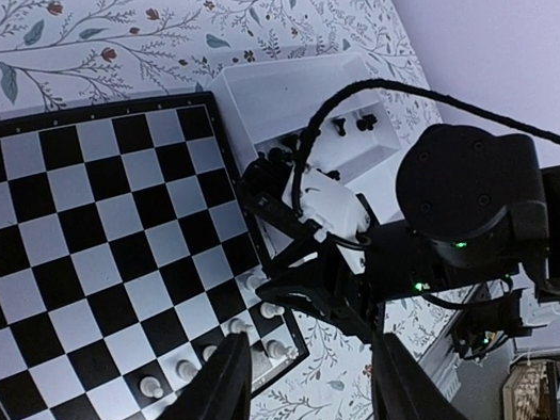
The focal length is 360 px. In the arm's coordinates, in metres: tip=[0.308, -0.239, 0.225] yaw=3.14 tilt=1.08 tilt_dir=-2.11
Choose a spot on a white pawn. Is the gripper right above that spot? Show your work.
White pawn: at (269, 310)
Where the gripper would land: (123, 316)
Error right in the image ≈ 0.130 m
Error up in the image ≈ 0.014 m
Image right, in the arm's axes = (cos(yaw), sin(yaw)) = (cos(3.14), sin(3.14)) = (-1.000, 0.002)
Image up, in the arm's axes = (-sin(yaw), cos(yaw)) = (-0.002, -1.000)
Move = error right · image right + error up · image up = 0.130 · (-1.000, 0.002) + 0.014 · (-0.002, -1.000) = (-0.130, -0.014) m
Goal = tip + move = (0.308, -0.239) + (-0.130, -0.014) = (0.178, -0.253) m
Length of the move = √((-0.130)² + (-0.014)²) = 0.131 m
Lined up (within 0.02 m)? 0.131 ≥ 0.02, so no
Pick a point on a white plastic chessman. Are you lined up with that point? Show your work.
White plastic chessman: at (150, 387)
Where the gripper would land: (123, 316)
Error right in the image ≈ 0.021 m
Error up in the image ≈ -0.053 m
Image right, in the arm's axes = (cos(yaw), sin(yaw)) = (cos(3.14), sin(3.14)) = (-1.000, 0.002)
Image up, in the arm's axes = (-sin(yaw), cos(yaw)) = (-0.002, -1.000)
Move = error right · image right + error up · image up = 0.021 · (-1.000, 0.002) + (-0.053) · (-0.002, -1.000) = (-0.021, 0.053) m
Goal = tip + move = (0.308, -0.239) + (-0.021, 0.053) = (0.287, -0.186) m
Length of the move = √((-0.021)² + 0.053²) = 0.057 m
Lined up (within 0.02 m)? 0.057 ≥ 0.02, so no
